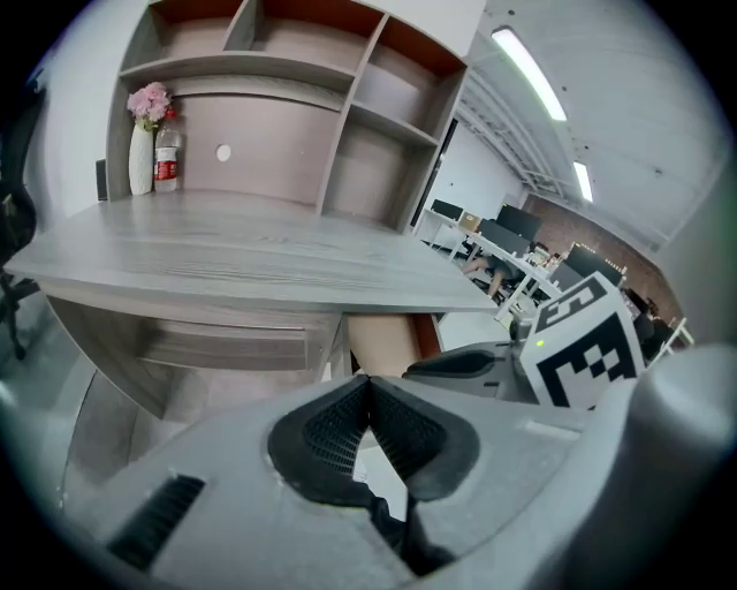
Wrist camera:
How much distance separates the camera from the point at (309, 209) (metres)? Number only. 0.421
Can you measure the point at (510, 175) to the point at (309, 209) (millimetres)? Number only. 5489
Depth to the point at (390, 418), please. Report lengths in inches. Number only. 3.2
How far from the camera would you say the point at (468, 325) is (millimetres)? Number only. 1599
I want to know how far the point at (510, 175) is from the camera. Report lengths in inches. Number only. 127.0
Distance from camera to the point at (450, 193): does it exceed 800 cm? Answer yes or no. No
